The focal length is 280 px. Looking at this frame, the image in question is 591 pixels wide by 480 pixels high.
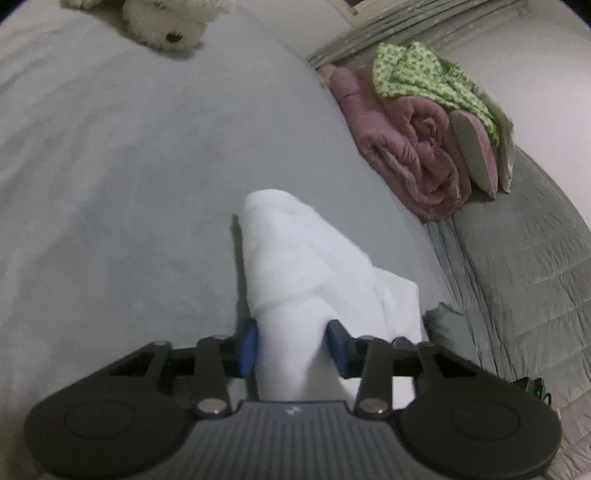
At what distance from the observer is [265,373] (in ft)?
0.421

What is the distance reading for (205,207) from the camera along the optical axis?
15.2cm

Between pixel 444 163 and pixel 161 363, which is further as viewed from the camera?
pixel 444 163

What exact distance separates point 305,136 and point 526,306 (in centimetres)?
83.5

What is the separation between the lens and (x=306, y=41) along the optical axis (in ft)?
5.282

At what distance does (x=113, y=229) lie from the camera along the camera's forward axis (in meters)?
0.106

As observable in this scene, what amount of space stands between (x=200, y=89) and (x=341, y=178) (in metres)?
0.251

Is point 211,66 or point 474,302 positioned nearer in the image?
point 211,66

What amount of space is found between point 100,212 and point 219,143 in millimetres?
109

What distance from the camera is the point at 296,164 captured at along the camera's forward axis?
27.7 centimetres

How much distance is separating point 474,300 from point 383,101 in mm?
689

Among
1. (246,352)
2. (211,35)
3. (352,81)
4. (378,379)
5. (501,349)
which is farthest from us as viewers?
(352,81)

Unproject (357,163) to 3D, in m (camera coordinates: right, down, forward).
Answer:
(0.146, -0.221, 0.583)

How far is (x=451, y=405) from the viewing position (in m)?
0.055

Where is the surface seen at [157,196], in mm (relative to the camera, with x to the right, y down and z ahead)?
(-70, -33, 129)

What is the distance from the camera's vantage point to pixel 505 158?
2.396 ft

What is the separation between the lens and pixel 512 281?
0.697 m
